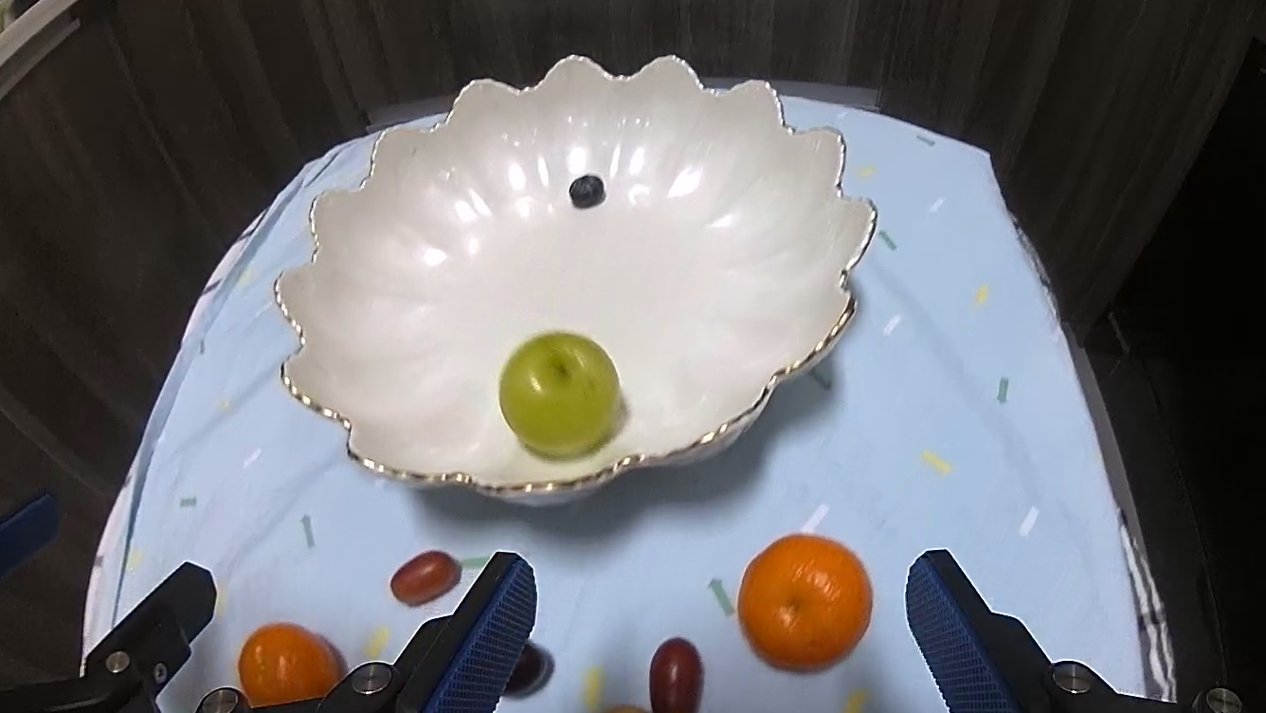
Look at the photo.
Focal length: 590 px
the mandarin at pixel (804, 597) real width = 46mm
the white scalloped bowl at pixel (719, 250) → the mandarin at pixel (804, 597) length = 197mm
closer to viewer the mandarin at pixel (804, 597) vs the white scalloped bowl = The mandarin
